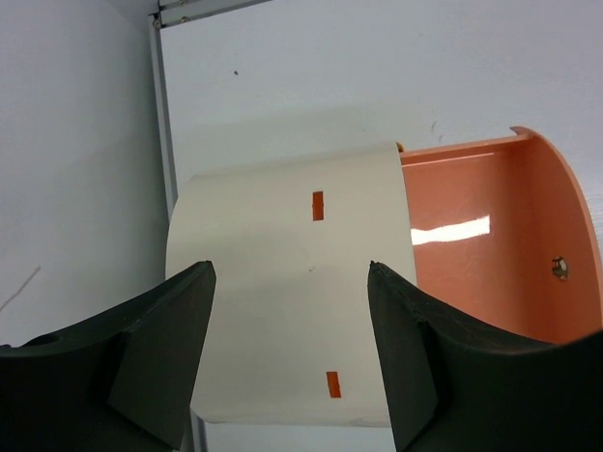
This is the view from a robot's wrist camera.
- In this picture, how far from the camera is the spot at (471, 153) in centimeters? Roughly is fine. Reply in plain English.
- That's 27 cm.
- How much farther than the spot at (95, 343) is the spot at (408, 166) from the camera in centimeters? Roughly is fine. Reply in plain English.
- Looks like 22 cm.
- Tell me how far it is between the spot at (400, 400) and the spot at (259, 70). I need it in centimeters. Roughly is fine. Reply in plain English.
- Just about 49 cm.
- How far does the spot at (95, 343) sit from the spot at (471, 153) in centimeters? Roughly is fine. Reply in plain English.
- Straight line: 27 cm.
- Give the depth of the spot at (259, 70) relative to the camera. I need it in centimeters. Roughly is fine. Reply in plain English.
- 51 cm or so.
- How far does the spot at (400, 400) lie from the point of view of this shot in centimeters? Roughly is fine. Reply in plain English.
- 10 cm.
